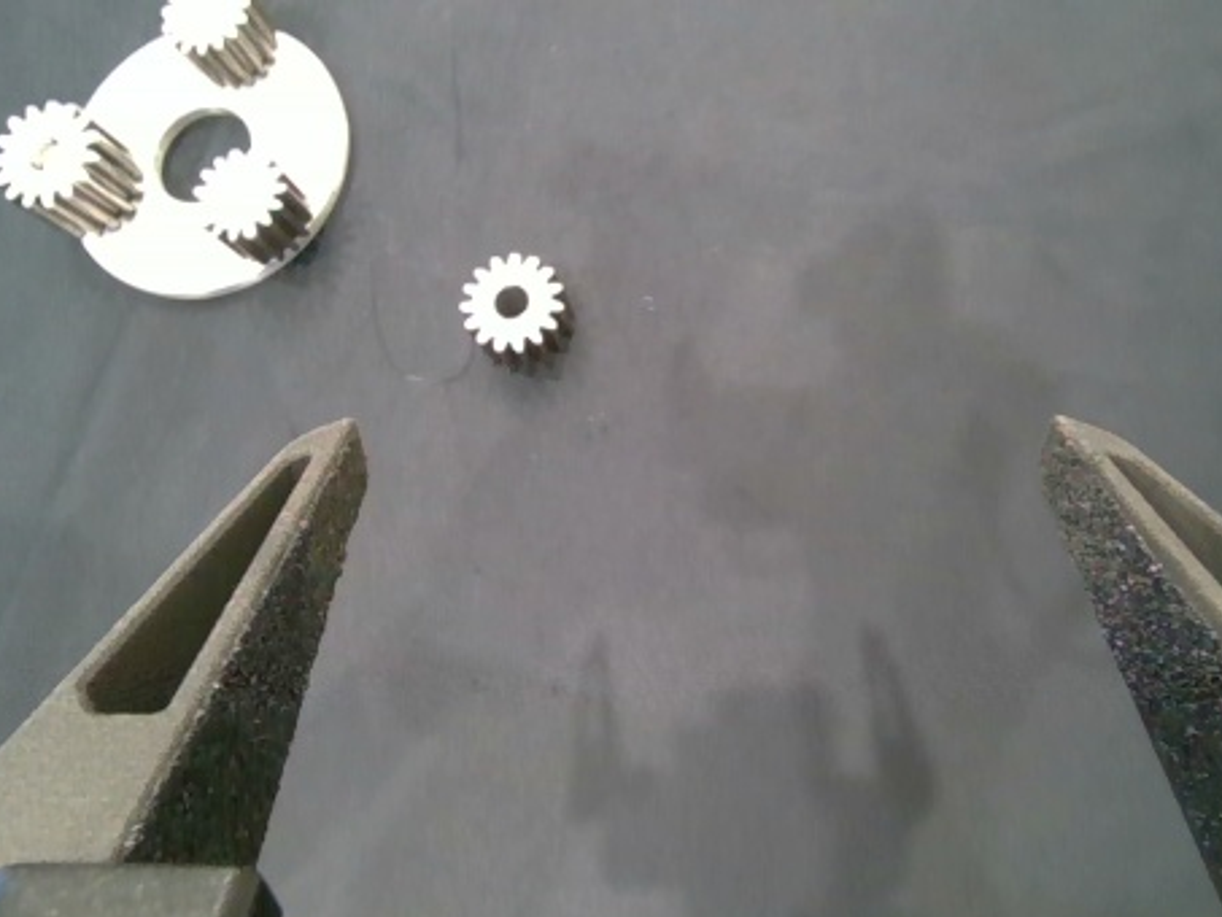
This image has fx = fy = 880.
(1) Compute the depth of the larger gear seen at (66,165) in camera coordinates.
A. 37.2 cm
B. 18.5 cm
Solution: A
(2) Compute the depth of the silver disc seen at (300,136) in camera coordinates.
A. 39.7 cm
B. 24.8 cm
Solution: A
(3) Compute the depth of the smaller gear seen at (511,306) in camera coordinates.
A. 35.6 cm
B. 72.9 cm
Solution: A
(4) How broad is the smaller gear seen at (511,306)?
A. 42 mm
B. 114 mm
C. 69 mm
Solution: A
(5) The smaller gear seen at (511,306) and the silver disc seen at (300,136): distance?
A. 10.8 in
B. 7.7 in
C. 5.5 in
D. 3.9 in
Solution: C
